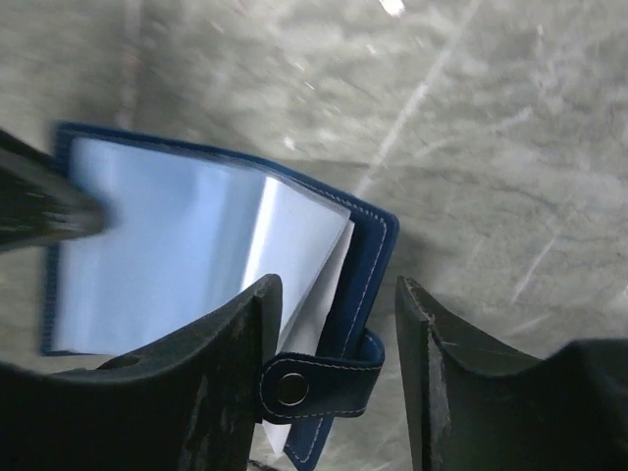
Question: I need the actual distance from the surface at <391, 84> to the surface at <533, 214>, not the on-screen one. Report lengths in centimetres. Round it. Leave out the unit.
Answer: 8

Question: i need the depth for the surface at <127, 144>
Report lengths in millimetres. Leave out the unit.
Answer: 168

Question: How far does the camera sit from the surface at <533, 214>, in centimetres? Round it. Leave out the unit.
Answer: 16

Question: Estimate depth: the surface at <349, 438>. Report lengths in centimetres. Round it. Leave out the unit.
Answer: 20

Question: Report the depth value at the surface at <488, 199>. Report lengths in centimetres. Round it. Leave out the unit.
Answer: 16

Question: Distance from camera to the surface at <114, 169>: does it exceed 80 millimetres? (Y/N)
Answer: Y

